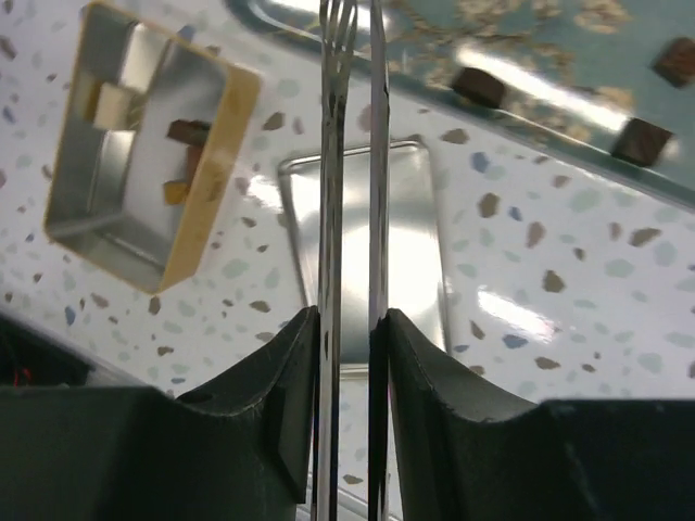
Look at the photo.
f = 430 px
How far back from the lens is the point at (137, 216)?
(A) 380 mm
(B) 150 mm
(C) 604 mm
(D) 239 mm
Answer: A
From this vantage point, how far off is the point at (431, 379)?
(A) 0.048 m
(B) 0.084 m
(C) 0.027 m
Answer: B
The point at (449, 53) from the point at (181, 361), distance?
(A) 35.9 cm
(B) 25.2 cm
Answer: A
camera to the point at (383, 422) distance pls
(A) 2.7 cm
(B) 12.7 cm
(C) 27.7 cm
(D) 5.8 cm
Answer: B
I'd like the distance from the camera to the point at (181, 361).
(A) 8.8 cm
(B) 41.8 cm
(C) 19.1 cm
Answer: B
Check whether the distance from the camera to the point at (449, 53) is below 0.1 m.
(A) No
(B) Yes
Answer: A
